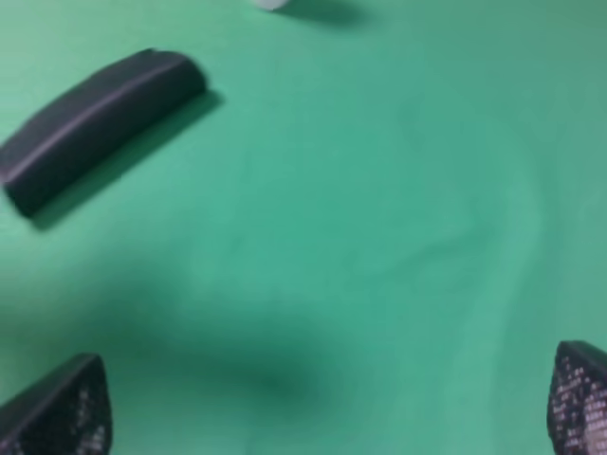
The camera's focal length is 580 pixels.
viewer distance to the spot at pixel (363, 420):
34.2 cm
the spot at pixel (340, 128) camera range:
45.4 cm
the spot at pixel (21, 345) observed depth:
37.8 cm
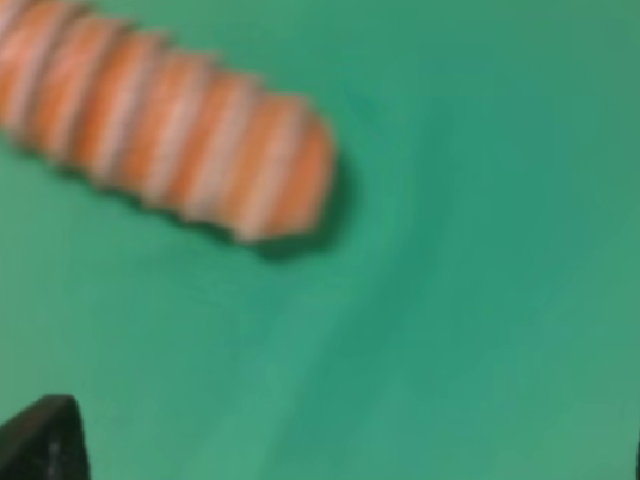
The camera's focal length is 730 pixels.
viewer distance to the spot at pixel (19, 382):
28.2 cm
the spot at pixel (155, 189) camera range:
25.8 cm
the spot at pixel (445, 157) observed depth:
31.9 cm
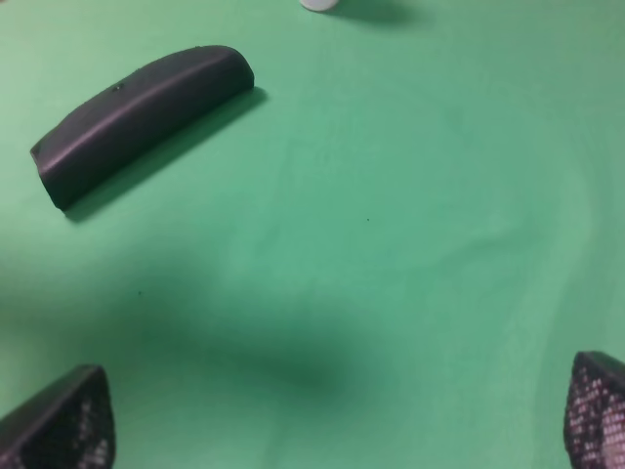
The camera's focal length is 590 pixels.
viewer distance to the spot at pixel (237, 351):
36.2 cm
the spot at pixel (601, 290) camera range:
36.4 cm
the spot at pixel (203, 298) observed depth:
38.5 cm
